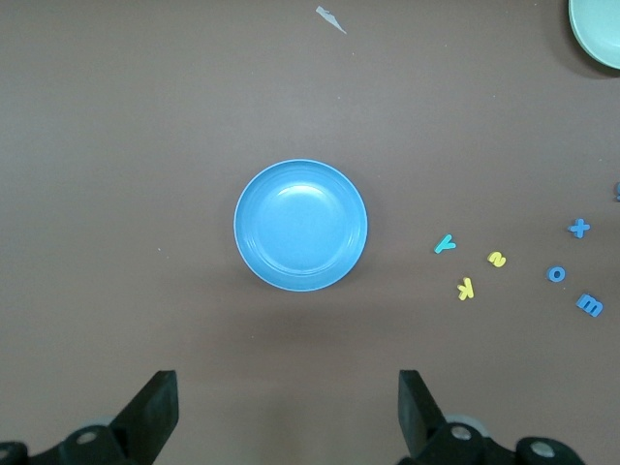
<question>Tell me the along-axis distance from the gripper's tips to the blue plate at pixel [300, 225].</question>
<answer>about 0.416 meters</answer>
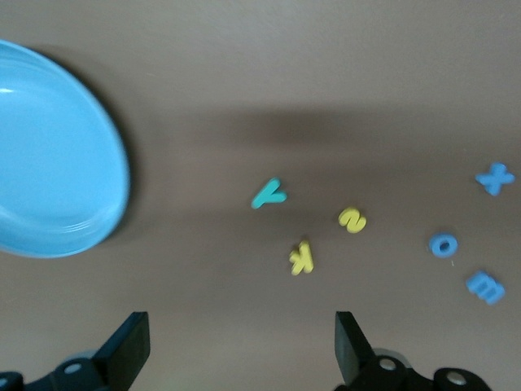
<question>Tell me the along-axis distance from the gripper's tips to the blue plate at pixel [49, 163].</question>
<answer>about 0.136 meters</answer>
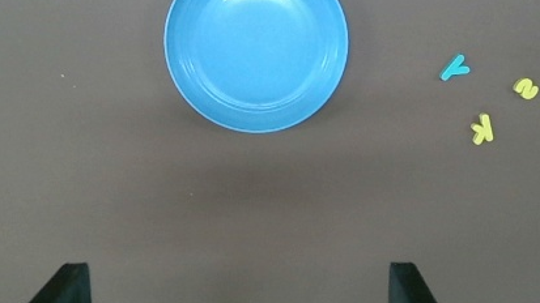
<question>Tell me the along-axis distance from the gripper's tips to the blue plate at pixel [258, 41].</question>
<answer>about 0.407 meters</answer>
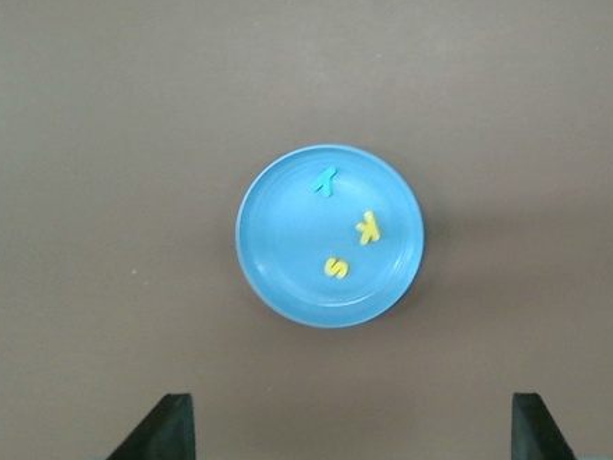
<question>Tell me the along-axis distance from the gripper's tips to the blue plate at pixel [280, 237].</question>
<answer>about 0.424 meters</answer>
